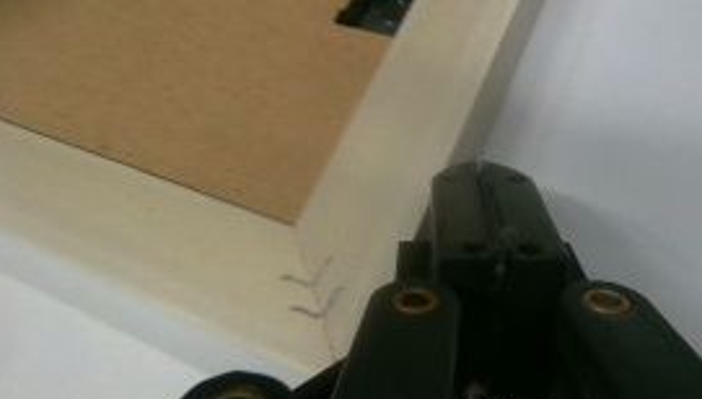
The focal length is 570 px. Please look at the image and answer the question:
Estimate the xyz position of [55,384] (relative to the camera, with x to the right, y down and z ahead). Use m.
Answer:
(-0.063, 0.040, 0.131)

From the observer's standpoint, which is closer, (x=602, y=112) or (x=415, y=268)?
(x=415, y=268)

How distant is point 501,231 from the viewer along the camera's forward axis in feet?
0.256

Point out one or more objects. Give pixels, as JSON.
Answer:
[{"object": "small black clip", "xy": [374, 1]}]

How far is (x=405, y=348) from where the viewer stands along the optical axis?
0.207 feet

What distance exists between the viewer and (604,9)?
13.5 centimetres

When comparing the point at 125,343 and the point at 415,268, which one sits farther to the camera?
the point at 125,343

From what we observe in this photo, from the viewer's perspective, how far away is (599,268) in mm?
108

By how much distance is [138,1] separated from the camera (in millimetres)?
190

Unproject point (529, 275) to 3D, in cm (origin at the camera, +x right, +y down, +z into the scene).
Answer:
(2.3, 1.0, 7.2)

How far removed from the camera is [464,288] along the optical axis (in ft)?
0.245

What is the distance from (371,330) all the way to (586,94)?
9.0 centimetres

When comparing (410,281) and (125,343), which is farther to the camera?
(125,343)

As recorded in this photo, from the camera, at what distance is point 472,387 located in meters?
0.080

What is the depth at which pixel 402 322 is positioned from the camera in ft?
0.221

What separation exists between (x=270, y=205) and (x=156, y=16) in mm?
85

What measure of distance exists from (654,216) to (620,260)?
0.012 metres

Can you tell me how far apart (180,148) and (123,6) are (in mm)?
62
